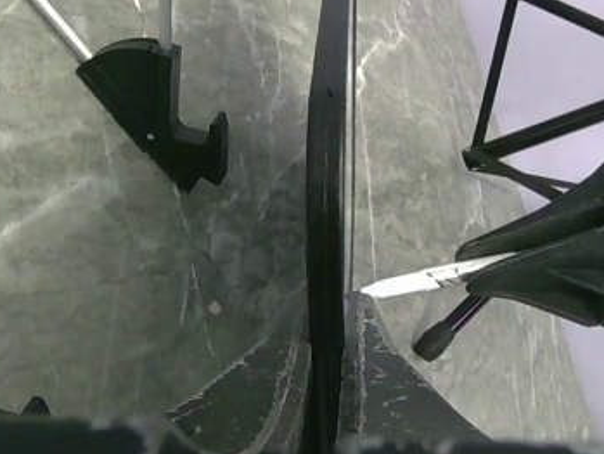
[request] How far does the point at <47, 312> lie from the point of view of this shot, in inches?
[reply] 9.5
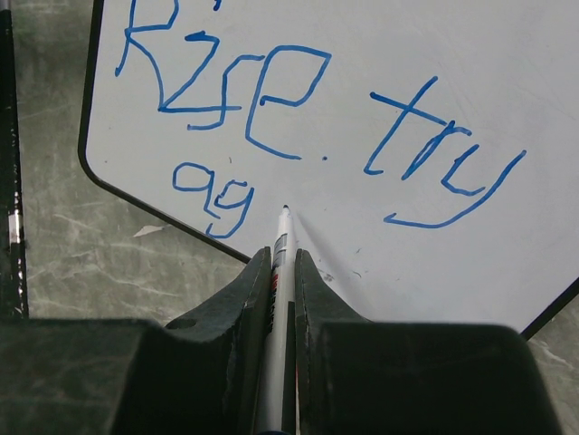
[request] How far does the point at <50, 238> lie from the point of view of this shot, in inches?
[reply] 11.8
